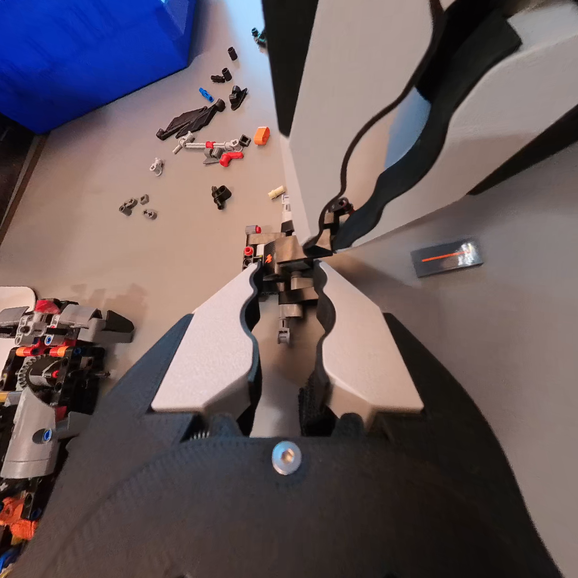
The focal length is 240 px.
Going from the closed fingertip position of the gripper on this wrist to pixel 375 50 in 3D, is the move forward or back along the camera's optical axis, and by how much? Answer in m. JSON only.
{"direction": "back", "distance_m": 0.099}

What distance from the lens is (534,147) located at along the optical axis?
2.64 inches

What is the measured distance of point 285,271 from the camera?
148 mm

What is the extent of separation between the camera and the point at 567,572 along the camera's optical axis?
93 mm

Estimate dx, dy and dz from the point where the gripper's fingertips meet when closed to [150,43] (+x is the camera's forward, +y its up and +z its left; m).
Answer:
(0.103, 0.242, 0.145)

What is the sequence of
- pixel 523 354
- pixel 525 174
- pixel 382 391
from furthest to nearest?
pixel 525 174 > pixel 523 354 > pixel 382 391

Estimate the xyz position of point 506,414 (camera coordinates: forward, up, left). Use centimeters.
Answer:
(11.1, -5.7, -9.9)

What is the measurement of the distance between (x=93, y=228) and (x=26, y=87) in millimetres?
214

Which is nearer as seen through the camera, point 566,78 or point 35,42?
point 566,78

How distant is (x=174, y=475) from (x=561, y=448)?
0.496 feet

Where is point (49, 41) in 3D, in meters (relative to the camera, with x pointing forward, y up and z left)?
(0.248, 0.253, 0.245)

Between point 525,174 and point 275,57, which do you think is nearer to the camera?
point 275,57

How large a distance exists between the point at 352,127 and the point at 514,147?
0.149ft

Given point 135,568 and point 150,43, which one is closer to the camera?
point 135,568

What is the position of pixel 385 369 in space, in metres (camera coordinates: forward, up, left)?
(0.072, -0.024, -0.028)

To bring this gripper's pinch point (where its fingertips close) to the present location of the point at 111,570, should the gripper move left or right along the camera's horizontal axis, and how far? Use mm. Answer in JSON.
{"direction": "left", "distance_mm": 27}

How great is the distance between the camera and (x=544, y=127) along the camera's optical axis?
0.063m

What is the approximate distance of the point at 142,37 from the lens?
24.9 centimetres

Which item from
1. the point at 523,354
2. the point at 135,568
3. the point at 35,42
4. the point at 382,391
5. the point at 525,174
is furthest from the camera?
the point at 35,42

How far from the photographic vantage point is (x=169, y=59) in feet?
0.885

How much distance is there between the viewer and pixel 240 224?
0.192 metres

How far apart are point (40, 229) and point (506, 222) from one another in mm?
439

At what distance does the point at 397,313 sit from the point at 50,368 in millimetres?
246

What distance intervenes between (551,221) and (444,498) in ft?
0.507

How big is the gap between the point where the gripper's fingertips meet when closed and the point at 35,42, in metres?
0.365

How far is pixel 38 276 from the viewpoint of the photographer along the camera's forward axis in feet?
0.848

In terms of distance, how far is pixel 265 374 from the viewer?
0.497 ft
